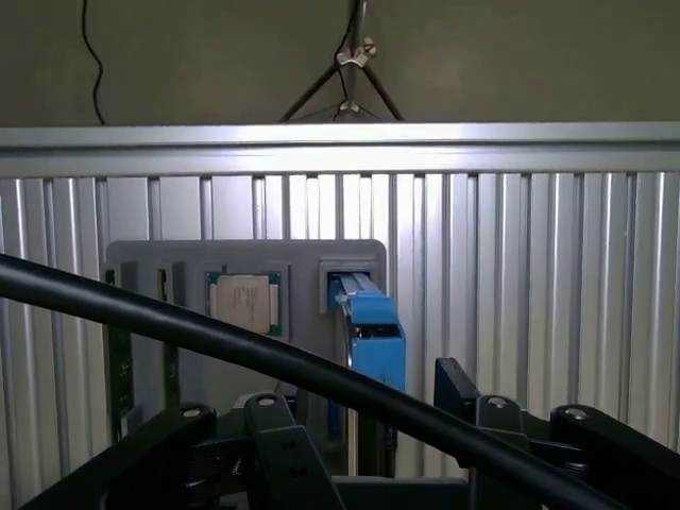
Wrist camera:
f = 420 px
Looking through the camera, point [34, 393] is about 31.9 centimeters away.
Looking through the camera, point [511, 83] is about 116.1 centimeters away.
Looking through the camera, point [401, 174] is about 31.3 centimeters away.
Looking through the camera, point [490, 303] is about 31.7 centimeters away.
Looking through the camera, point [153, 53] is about 112.4 centimeters away.
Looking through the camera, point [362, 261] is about 30.3 centimeters away.
